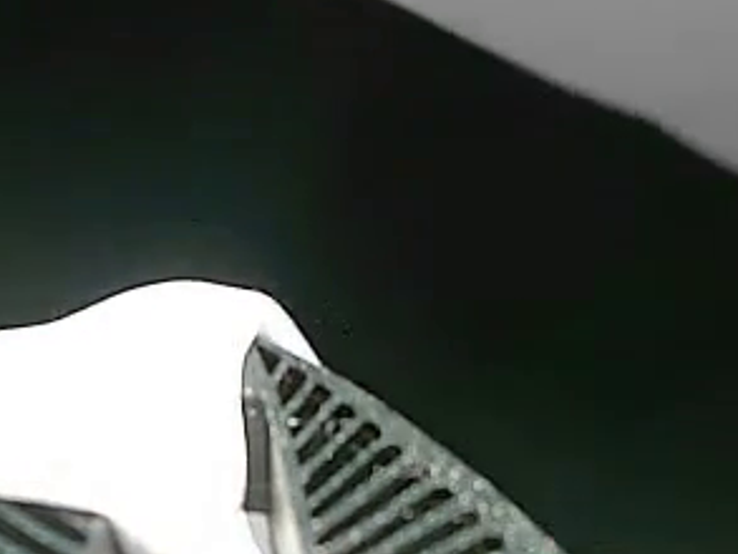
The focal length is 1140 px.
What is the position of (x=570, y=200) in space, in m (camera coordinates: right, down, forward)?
(0.064, -0.025, 0.371)

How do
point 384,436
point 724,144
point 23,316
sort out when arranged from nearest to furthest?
1. point 384,436
2. point 23,316
3. point 724,144

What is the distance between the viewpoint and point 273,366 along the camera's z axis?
0.127 meters

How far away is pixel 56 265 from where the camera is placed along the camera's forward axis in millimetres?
299

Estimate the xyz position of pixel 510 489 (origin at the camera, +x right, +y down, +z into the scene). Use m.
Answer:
(0.037, 0.056, 0.319)

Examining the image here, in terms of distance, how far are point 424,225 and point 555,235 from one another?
4.4cm

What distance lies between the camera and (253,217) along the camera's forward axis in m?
0.327

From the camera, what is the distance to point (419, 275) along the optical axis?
0.339 m

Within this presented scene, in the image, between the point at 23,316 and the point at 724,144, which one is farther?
the point at 724,144

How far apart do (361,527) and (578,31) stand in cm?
30.1

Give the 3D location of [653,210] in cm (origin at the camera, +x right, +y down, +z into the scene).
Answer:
(9.1, -2.2, 38.1)

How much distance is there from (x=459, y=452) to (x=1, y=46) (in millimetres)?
173

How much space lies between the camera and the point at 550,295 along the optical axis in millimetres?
352

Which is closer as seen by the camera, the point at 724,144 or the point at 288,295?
the point at 288,295

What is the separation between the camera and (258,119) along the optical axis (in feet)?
1.121

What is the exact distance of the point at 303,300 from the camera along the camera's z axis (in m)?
0.321

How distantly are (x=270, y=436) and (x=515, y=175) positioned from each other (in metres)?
0.261

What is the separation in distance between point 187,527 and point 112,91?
0.239 meters

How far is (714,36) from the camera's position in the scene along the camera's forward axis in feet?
1.211

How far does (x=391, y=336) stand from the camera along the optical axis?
0.327m

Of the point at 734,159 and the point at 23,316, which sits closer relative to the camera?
the point at 23,316

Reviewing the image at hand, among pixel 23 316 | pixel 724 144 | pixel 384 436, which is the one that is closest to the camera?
pixel 384 436

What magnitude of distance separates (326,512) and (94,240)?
0.710ft
